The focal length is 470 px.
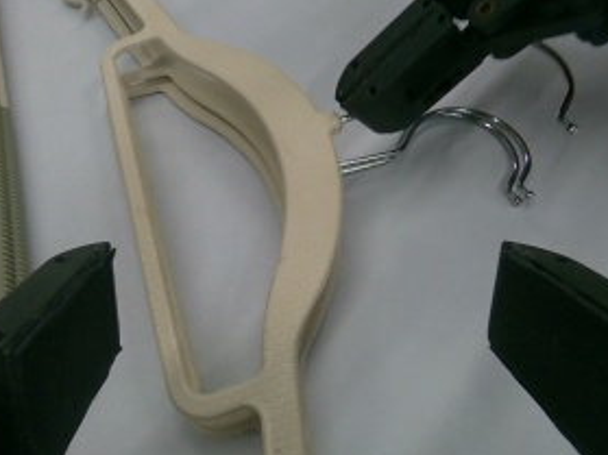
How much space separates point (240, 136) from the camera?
0.632 ft

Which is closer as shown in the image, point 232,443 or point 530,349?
point 530,349

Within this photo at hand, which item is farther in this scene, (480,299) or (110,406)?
(480,299)

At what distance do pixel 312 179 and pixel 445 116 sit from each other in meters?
0.085

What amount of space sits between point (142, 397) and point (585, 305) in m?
0.122

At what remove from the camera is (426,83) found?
0.497ft

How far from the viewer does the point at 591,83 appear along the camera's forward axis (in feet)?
0.737

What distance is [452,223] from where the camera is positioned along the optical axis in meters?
0.183

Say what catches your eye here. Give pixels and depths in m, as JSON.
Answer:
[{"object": "chrome hook", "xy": [495, 125], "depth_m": 0.209}]

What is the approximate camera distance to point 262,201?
18.3cm

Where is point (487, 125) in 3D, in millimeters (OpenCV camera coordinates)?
(76, -43, 209)

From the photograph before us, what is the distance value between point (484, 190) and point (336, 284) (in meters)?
0.073

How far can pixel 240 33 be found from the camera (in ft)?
0.764

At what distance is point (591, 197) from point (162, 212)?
16.5cm

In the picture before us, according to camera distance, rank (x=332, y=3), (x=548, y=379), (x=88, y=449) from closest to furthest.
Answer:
(x=548, y=379) < (x=88, y=449) < (x=332, y=3)

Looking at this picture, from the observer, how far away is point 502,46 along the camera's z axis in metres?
0.142

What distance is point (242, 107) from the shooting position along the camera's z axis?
0.180 m

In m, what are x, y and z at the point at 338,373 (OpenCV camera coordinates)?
(0.011, 0.047, 0.151)
